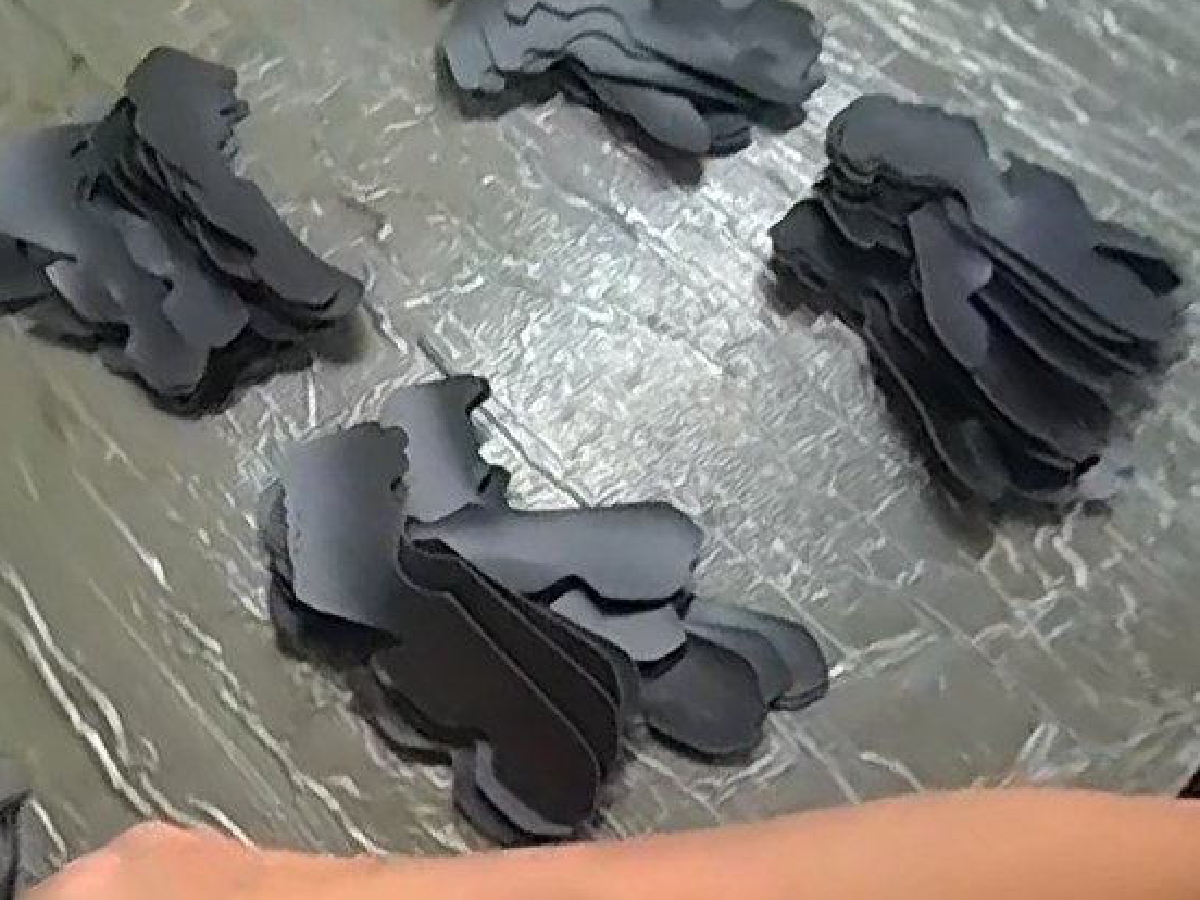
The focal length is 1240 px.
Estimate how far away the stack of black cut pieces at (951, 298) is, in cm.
49.0
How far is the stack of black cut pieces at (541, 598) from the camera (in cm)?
42.5
